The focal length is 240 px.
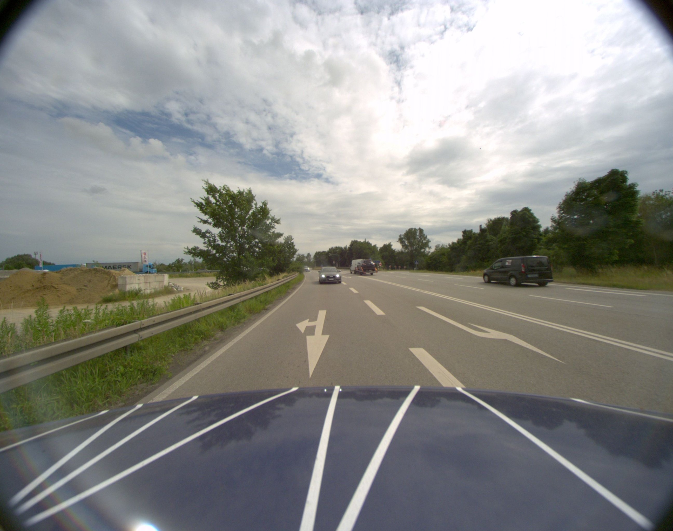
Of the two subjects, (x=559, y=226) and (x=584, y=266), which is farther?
(x=559, y=226)

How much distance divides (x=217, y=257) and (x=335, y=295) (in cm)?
948

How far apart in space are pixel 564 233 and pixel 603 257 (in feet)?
12.9

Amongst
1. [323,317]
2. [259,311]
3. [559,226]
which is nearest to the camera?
[323,317]

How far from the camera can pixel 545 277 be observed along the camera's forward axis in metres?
11.9

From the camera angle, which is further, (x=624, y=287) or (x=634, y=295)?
(x=624, y=287)

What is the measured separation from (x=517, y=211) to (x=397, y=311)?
101 feet

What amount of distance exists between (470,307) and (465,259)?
133 ft

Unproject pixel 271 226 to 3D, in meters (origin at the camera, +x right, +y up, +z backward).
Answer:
(-4.61, 2.93, -16.57)

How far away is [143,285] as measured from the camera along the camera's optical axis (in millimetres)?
26383

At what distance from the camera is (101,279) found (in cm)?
2565

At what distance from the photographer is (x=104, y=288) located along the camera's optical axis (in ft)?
80.1

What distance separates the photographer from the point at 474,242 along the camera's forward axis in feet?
138

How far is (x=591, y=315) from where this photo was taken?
272 inches

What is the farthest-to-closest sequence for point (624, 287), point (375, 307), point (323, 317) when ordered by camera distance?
1. point (624, 287)
2. point (375, 307)
3. point (323, 317)

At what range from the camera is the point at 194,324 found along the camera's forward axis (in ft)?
16.5

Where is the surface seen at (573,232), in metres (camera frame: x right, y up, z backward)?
(19.97, 2.98, -20.04)

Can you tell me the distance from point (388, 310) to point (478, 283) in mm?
12144

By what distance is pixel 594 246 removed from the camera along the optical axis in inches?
712

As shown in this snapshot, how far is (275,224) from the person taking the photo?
16.5 meters

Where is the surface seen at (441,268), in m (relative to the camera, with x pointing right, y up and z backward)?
(24.03, -0.04, -54.77)

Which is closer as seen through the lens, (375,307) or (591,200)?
(375,307)

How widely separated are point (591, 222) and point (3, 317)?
146 ft
